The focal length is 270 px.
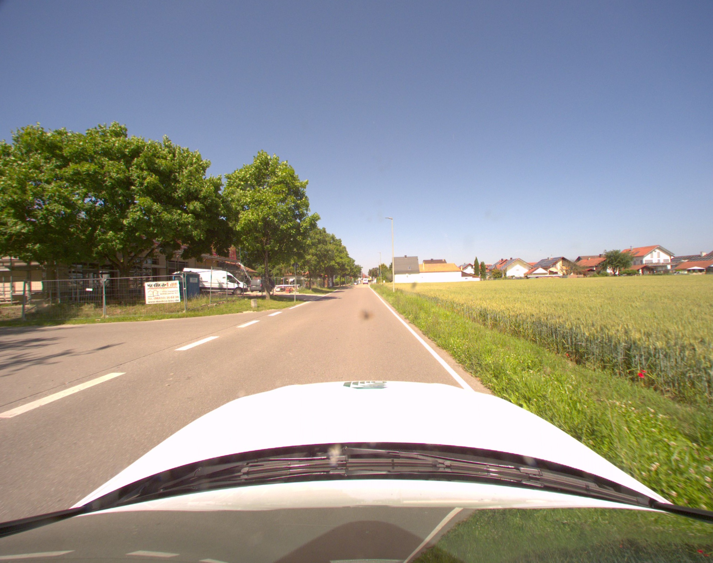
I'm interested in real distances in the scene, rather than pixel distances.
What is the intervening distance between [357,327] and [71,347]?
755cm

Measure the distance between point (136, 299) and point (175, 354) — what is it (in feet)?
46.3

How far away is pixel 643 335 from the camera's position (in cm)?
404

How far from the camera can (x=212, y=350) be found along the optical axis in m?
6.10

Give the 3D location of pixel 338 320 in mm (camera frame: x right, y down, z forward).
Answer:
(-911, 1594, 10658)

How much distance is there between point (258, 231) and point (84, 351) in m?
14.1

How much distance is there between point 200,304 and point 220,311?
4.84 ft

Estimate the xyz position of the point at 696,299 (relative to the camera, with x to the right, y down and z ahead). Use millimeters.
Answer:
(11494, 654, 9151)

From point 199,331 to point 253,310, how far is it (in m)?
5.52

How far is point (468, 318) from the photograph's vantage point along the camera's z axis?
9.09m

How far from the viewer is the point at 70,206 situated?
12.0 m

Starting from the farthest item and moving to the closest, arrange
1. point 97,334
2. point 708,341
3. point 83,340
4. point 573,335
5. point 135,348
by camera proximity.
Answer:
point 97,334
point 83,340
point 135,348
point 573,335
point 708,341

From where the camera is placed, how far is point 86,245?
1563 cm

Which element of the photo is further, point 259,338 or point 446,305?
point 446,305

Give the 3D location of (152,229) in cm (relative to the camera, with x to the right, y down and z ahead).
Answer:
(-1042, -249, 1330)

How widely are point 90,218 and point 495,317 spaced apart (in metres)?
19.6

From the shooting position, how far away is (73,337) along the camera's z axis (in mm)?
8352

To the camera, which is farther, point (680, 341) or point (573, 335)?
point (573, 335)

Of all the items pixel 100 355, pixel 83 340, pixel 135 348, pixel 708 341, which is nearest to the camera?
pixel 708 341

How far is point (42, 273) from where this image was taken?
16913 mm

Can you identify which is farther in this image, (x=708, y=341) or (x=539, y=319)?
(x=539, y=319)

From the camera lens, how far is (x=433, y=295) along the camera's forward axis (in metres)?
15.3

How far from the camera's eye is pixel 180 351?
6.10 meters
